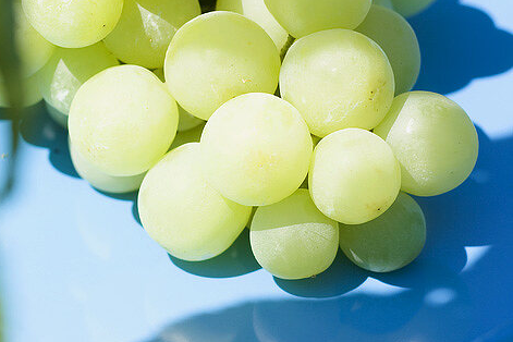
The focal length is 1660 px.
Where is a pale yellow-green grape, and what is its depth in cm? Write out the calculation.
Pixel: (187, 207)
Edges: (157, 162), (218, 254)
Size in the image = √((218 - 157)² + (254 - 162)²) = 110 px
Real size ≈ 2.1 cm
Depth = focal length · real size / size in the image = 1660 · 2.1 / 110 = 31.7 cm
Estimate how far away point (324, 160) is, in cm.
31.6
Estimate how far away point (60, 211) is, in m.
0.341
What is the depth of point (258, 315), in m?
0.313
